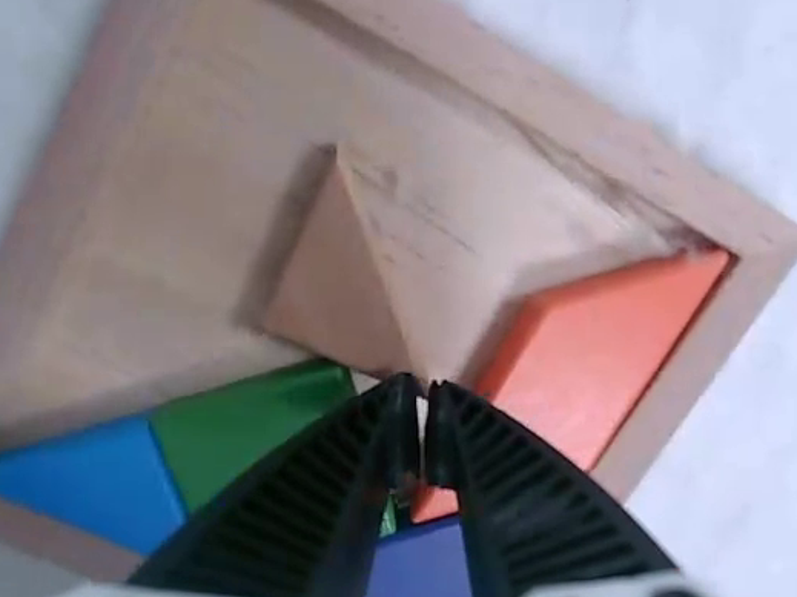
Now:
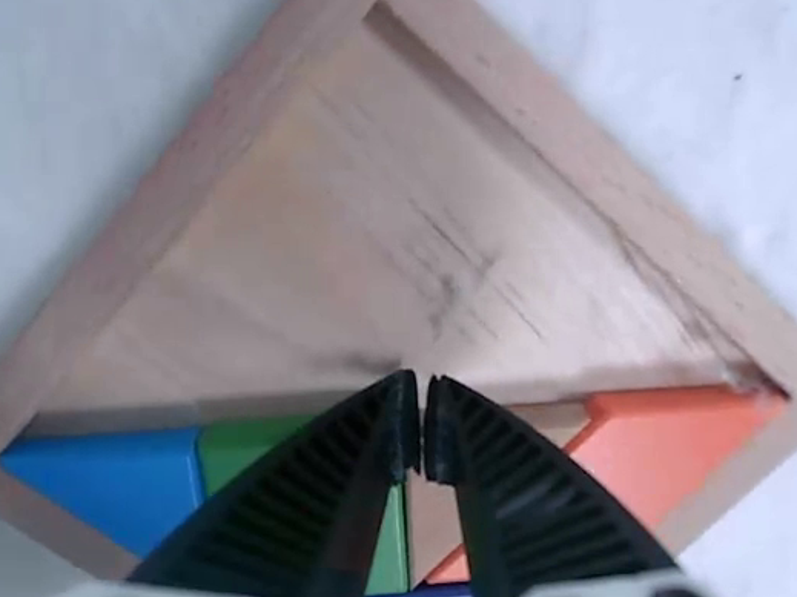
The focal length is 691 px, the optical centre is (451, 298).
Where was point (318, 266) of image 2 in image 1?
[231, 224]
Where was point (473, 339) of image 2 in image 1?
[402, 265]
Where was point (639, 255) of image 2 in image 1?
[547, 144]
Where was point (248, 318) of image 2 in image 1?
[175, 291]
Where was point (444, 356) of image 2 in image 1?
[380, 290]
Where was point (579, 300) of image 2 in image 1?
[499, 203]
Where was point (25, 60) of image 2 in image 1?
out of view
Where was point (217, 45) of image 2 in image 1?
[77, 25]
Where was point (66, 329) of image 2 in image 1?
[0, 337]
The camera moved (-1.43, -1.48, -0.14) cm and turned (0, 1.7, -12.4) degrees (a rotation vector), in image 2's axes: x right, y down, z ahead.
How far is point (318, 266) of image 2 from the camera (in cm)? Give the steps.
In image 1: (231, 224)
Lens distortion: small
With the camera's turn undone = (231, 224) rotated by (0, -1.7, 12.4) degrees = (230, 175)
Shift in y = 175 - 266 = -91 px
Pixels from centre = 175 - 298 = -123 px
Depth = (focal length · move down - pixels from centre · move ahead) / shift = (691 · (-1.48) - (-123) · (-0.14)) / (-91) = (-1022.68 - 17.22) / (-91) = -1039.9 / (-91) = 11.4 cm
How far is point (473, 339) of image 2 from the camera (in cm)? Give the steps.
In image 1: (402, 265)
Lens distortion: small
With the camera's turn undone = (402, 265) rotated by (0, -1.7, 12.4) degrees = (390, 253)
Shift in y = 253 - 339 = -86 px
Pixels from centre = 253 - 298 = -45 px
Depth = (focal length · move down - pixels from centre · move ahead) / shift = (691 · (-1.48) - (-45) · (-0.14)) / (-86) = (-1022.68 - 6.3) / (-86) = -1028.98 / (-86) = 12.0 cm
